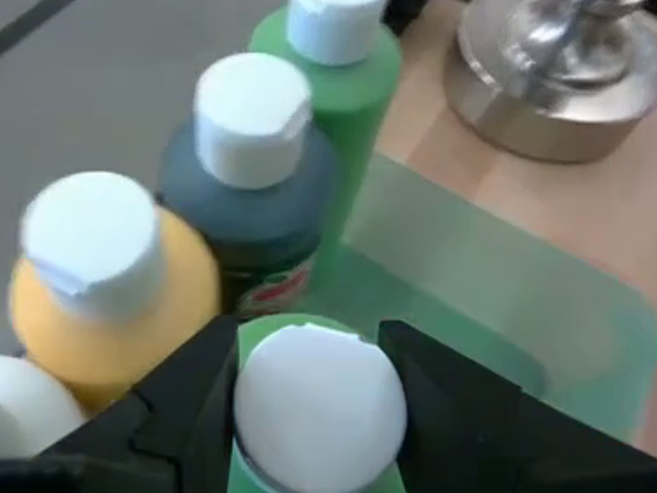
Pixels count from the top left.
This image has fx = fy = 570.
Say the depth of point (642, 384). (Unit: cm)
22.5
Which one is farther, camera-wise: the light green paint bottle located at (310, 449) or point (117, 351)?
point (117, 351)
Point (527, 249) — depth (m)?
0.249
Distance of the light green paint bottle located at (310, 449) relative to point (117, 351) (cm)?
5.9
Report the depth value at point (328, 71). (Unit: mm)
170
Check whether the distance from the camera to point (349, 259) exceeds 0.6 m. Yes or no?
no
